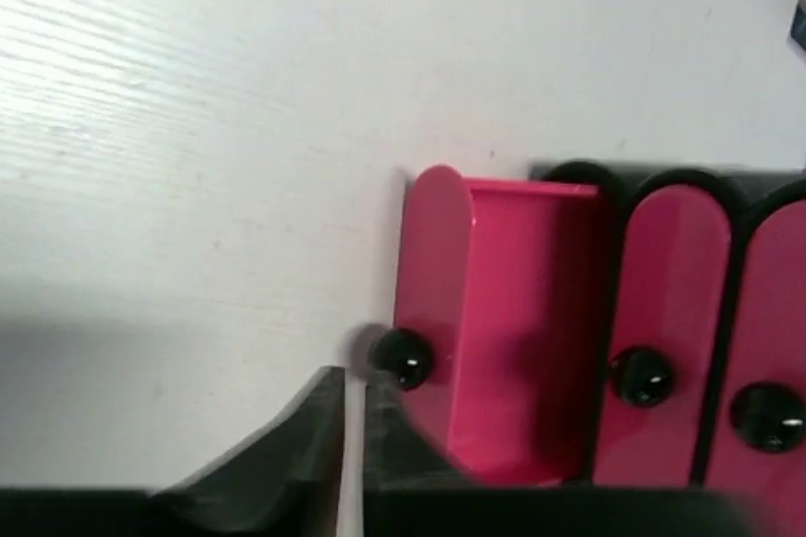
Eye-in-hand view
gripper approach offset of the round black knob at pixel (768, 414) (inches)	2.4
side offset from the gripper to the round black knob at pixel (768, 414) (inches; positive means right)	6.7
